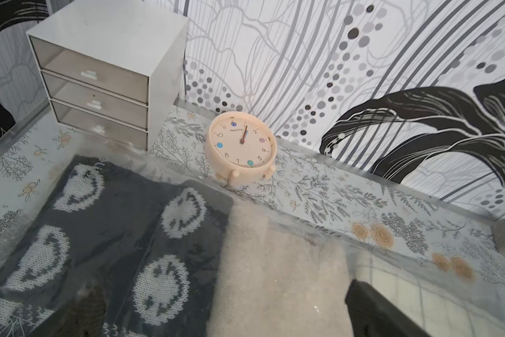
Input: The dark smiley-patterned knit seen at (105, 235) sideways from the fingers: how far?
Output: Left by 0.151 meters.
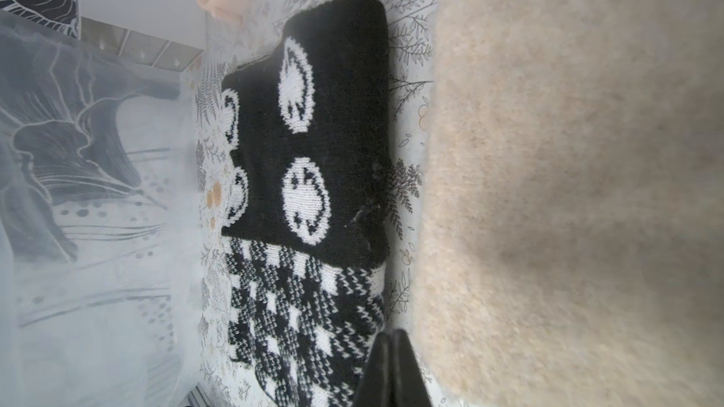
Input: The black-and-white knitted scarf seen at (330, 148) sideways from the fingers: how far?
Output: Left by 0.040 meters.
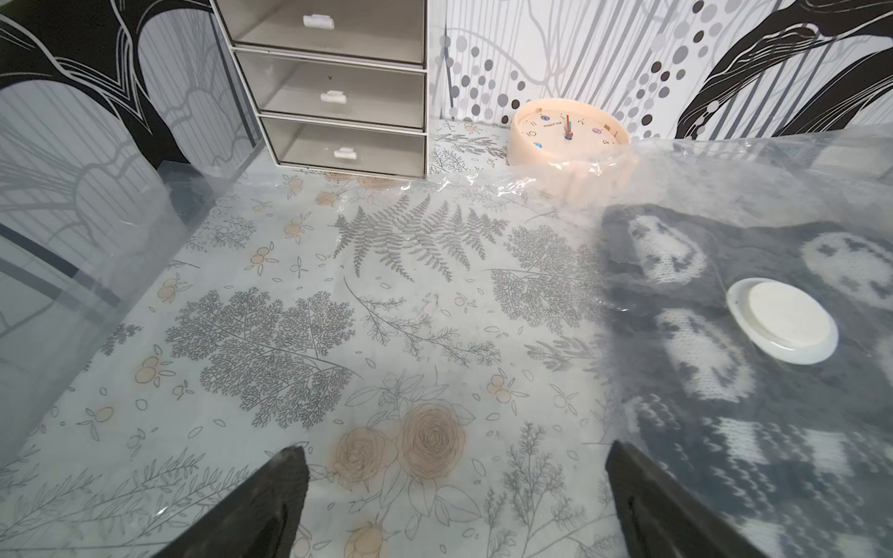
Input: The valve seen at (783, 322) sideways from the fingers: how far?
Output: Right by 0.247 meters.
